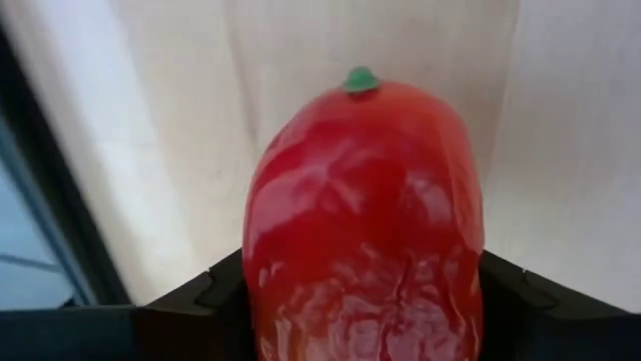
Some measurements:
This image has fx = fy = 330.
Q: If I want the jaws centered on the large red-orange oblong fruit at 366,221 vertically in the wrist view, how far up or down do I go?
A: Estimate: 28mm up.
